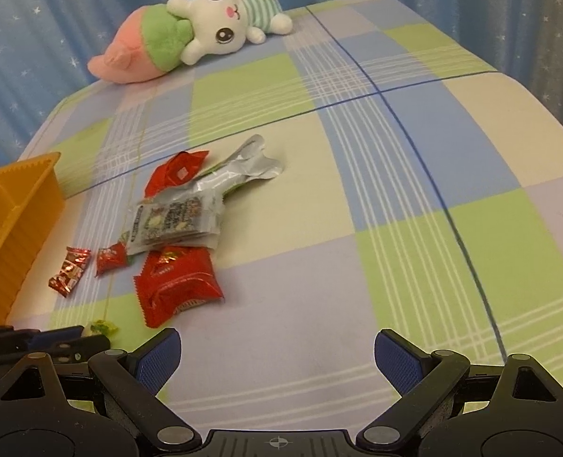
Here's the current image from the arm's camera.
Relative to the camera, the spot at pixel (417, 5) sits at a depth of 0.72 metres.
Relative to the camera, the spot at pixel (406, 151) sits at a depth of 0.30 metres.
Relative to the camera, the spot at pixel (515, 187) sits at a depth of 0.24 metres.
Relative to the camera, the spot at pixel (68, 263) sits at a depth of 0.31 metres.
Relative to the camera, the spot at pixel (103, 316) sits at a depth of 0.27 metres.
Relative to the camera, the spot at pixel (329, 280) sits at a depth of 0.24 metres.
